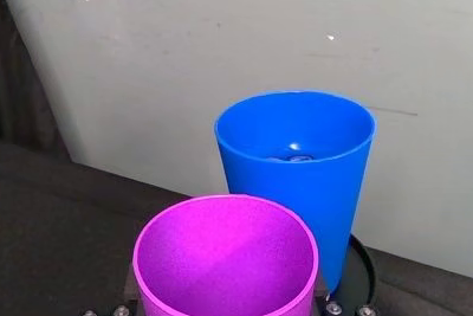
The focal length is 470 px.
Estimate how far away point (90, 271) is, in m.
0.37
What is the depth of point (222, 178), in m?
0.81
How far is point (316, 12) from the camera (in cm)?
54.4
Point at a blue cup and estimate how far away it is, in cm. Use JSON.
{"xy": [293, 148], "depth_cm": 27.4}
